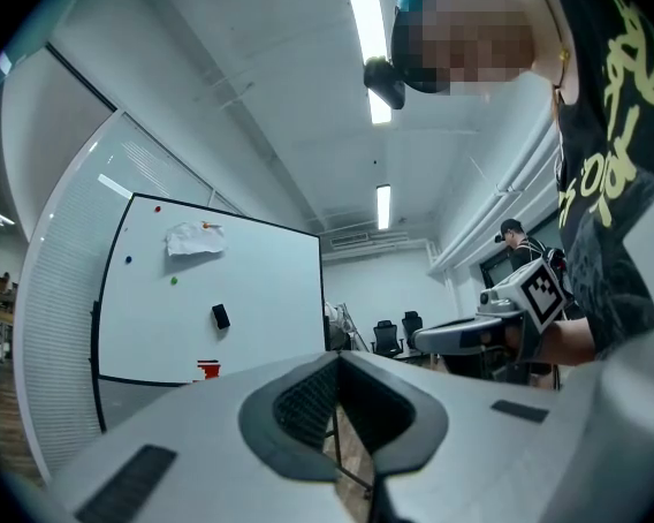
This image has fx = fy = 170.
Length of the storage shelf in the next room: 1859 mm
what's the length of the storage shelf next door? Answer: The storage shelf next door is 1859 mm long.
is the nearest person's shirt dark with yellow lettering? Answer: Yes, dark with yellow lettering.
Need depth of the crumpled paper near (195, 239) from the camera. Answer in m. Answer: 0.71 m
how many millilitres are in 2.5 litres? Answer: There are 2500 millilitres in 2.5 litres.
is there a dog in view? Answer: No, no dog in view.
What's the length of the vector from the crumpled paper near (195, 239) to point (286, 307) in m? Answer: 0.56 m
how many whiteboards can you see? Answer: There is one whiteboard.
